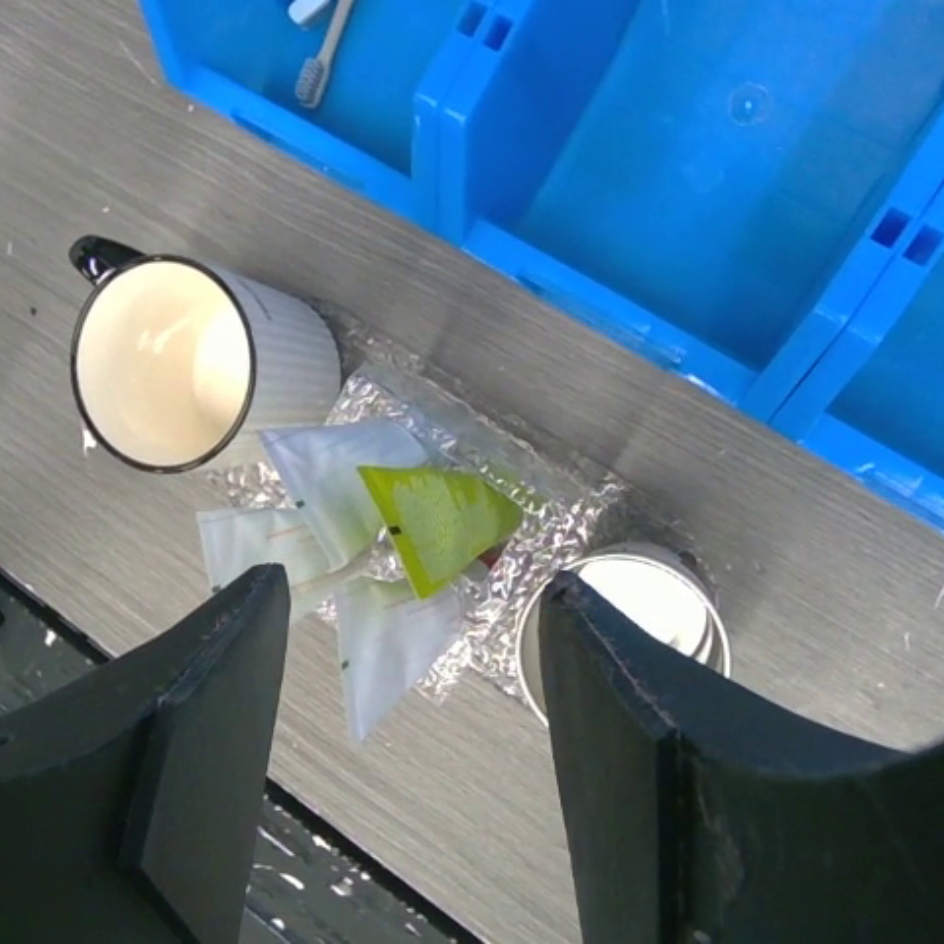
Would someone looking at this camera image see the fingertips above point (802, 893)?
yes
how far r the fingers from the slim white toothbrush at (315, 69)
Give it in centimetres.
33.7 cm
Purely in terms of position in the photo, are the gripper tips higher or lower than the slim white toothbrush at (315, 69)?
lower
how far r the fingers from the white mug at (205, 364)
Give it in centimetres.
23.9 cm
